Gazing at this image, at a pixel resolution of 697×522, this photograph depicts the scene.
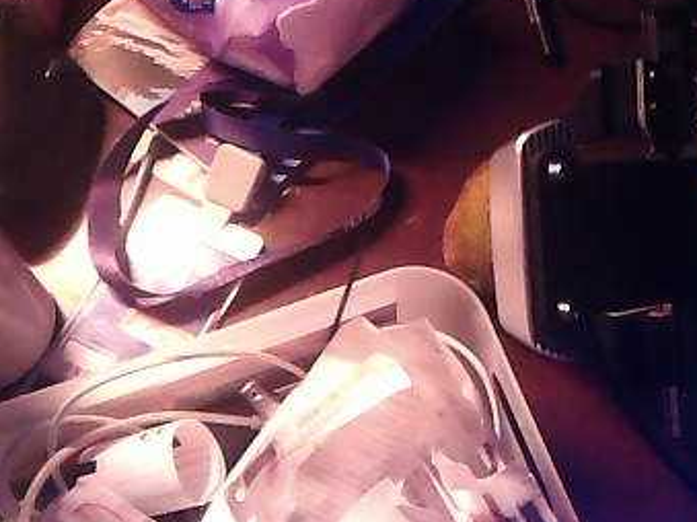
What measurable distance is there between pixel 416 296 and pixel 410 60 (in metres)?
0.181

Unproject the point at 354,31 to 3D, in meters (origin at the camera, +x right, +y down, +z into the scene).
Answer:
(0.003, -0.113, 0.452)

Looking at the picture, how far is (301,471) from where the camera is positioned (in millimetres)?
326

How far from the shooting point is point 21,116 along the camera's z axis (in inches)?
18.10

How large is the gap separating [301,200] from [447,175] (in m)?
0.076

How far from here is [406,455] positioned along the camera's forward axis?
325 millimetres

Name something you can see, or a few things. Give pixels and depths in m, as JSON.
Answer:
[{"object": "kiwi", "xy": [465, 245], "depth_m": 0.411}, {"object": "blue lanyard", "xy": [239, 179], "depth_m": 0.462}, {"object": "box", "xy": [414, 294], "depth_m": 0.377}]

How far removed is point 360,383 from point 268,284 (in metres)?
0.133

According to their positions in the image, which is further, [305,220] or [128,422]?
[305,220]

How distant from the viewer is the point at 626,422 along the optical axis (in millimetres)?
426

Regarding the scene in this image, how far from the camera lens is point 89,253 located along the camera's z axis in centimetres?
46.7

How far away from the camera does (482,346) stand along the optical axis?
36.4 cm

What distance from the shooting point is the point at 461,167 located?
48.2 cm

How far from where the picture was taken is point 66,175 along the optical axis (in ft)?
1.585

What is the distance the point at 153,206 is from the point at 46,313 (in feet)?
0.241

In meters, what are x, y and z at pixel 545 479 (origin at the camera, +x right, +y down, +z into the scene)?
(0.069, 0.077, 0.330)

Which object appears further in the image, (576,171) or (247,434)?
(247,434)

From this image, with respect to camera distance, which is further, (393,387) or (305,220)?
(305,220)
